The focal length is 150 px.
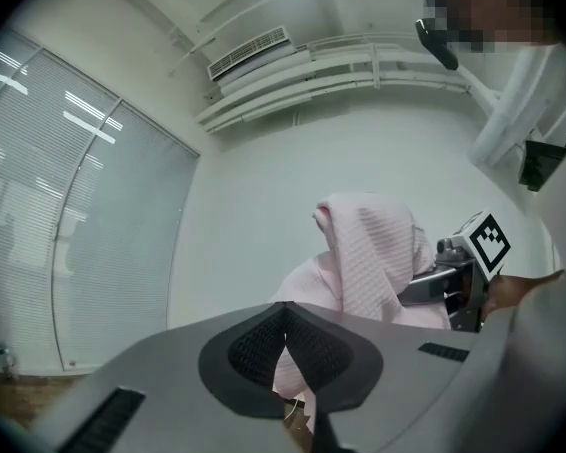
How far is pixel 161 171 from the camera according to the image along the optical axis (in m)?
1.19

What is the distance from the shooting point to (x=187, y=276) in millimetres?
1394

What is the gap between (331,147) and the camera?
1218mm

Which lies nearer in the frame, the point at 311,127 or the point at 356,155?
the point at 356,155

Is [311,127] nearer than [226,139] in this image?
Yes

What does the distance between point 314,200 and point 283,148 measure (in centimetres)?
70.6

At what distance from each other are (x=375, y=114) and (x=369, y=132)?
10.92 inches

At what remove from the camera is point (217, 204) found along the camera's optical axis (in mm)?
1609

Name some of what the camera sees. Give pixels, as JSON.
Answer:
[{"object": "towel", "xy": [370, 262]}]

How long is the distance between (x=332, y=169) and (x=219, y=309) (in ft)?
5.19

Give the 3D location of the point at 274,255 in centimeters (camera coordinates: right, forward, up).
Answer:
(-6.7, 116.1, -22.7)

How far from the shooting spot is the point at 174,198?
4.368 ft

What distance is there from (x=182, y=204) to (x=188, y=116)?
3.521 ft

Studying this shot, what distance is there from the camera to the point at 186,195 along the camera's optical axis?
4.787 feet

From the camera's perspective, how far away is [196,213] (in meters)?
1.56

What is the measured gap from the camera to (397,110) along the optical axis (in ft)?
3.40

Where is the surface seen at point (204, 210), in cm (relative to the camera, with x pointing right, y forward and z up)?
(-91.9, 164.7, 18.9)

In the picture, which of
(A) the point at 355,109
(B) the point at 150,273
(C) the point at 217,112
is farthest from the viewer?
(C) the point at 217,112
